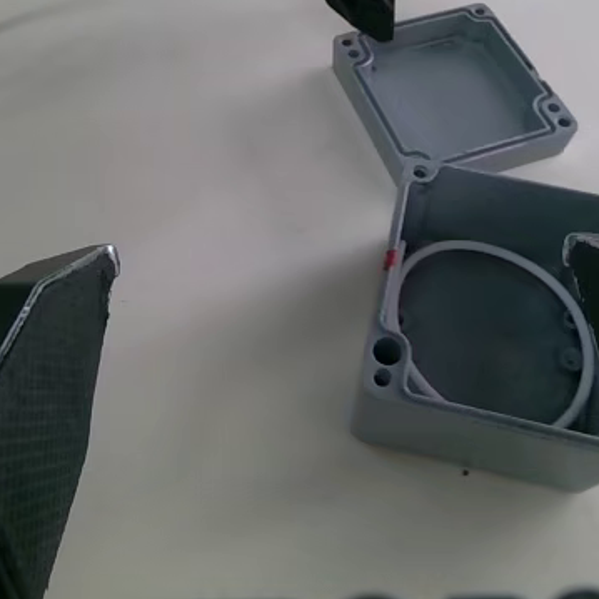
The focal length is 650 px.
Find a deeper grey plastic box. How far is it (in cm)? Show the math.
Pixel: (488, 334)
Opposite edges: (487, 469), (543, 185)
Apparent span = sqrt((543 - 487)**2 + (469 - 185)**2) = 289 px
Actual span ~ 8.2 cm
Depth = focal length * actual span / apparent span = 650 * 8.2 / 289 = 18.4 cm
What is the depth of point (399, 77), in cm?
27.0
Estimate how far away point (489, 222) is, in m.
0.206
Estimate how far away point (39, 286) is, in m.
0.079
